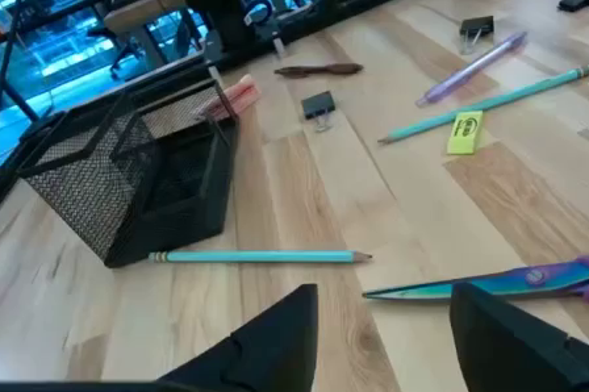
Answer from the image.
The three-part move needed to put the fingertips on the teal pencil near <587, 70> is 7.2 in right, 2.4 in up and 10.7 in forward.
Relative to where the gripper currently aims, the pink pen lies 3.6 in right and 2.1 in up.
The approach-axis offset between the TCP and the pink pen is 12.9 in.
